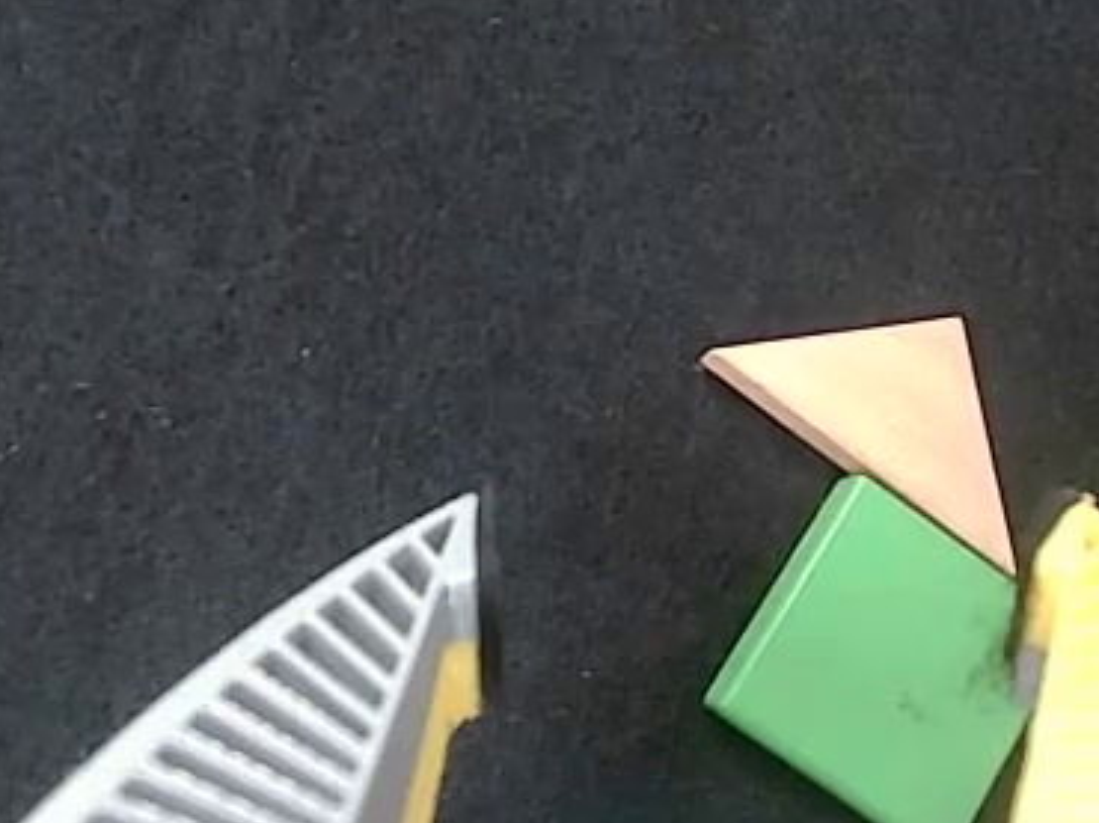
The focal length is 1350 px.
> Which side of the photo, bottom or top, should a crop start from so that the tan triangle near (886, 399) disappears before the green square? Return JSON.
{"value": "top"}
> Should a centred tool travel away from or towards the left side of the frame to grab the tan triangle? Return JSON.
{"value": "away from"}
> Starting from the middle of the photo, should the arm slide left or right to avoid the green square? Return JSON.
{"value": "left"}
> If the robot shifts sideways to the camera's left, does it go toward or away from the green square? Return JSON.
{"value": "away from"}
